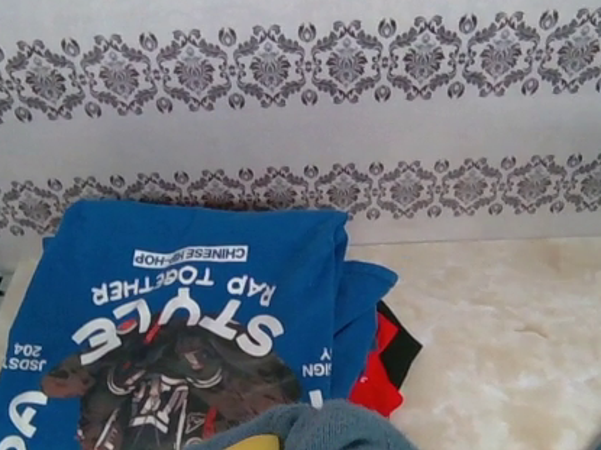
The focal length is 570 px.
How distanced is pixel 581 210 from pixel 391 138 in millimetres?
216

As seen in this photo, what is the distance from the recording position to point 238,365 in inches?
13.95

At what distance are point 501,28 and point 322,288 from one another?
242 mm

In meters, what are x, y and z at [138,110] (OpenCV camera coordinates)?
(-0.135, -0.095, 0.479)

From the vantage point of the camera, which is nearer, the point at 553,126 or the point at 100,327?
the point at 100,327

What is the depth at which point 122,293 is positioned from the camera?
0.413 metres

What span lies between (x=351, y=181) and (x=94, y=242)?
238mm

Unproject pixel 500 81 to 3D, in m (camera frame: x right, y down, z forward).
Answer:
(0.161, -0.115, 0.469)

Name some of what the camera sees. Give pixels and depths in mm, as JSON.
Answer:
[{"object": "slate shirt", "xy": [323, 436], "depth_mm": 81}]

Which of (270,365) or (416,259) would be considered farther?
(416,259)

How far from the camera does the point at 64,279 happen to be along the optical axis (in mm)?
406

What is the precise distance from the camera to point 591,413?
452mm

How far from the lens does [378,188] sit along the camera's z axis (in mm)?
545

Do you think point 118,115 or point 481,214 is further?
point 481,214

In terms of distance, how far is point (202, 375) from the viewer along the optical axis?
359 millimetres

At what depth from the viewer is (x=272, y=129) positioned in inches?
19.54

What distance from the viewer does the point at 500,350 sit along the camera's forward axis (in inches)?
19.55

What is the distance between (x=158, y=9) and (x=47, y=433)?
306mm
